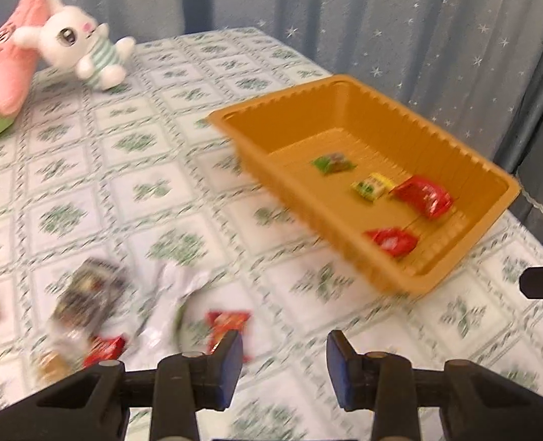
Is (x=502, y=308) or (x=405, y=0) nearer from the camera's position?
(x=502, y=308)

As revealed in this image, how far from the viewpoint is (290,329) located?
28.8cm

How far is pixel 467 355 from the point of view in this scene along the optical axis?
27.5cm

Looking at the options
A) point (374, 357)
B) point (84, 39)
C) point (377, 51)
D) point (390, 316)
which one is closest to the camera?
point (374, 357)

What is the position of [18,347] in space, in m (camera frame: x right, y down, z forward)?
(-0.212, 0.101, 0.251)

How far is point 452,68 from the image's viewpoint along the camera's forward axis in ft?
3.46

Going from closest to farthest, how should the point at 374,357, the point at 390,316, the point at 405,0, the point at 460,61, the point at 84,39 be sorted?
the point at 374,357
the point at 390,316
the point at 84,39
the point at 405,0
the point at 460,61

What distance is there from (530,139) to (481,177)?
3.363 ft

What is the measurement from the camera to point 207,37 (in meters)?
0.71

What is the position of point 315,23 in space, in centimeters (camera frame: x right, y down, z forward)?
(10.5, -50.2, 86.4)

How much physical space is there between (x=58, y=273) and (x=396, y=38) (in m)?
0.91

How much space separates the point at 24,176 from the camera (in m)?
0.39

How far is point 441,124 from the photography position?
1.21 m

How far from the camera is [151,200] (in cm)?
37.6

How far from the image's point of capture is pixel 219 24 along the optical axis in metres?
0.80

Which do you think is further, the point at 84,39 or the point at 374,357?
the point at 84,39

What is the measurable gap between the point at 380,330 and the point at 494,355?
4.37 inches

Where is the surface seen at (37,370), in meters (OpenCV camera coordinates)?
(-0.187, 0.115, 0.241)

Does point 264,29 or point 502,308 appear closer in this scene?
point 502,308

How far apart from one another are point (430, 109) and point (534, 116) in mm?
375

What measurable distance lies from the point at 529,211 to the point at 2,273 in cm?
138.6

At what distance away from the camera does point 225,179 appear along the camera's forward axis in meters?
0.40

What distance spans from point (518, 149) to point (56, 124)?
1350 mm
